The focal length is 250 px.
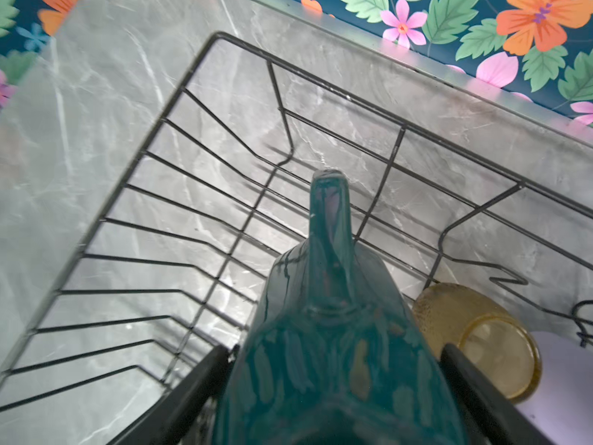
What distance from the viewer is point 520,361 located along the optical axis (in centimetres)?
13.6

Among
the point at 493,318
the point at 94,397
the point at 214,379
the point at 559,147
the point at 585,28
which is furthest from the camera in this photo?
the point at 94,397

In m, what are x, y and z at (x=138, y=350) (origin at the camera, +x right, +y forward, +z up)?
(-0.165, 0.299, -0.127)

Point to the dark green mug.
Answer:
(329, 327)

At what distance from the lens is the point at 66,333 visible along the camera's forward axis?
0.32 metres

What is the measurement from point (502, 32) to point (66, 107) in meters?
0.53

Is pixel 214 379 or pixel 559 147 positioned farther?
pixel 559 147

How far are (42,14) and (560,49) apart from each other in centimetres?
69.1

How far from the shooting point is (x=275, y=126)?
306 millimetres

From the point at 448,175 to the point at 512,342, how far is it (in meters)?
0.17

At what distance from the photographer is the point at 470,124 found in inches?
10.26

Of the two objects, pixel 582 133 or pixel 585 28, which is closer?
pixel 585 28

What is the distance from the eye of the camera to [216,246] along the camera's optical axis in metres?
0.30

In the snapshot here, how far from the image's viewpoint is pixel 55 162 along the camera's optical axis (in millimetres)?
354

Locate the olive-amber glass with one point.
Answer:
(460, 319)

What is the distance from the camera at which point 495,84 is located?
27.6cm

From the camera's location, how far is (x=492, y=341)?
14.1cm

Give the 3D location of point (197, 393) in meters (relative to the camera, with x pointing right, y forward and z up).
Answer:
(-0.031, 0.087, -0.051)

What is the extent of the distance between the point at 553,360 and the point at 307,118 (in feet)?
1.02
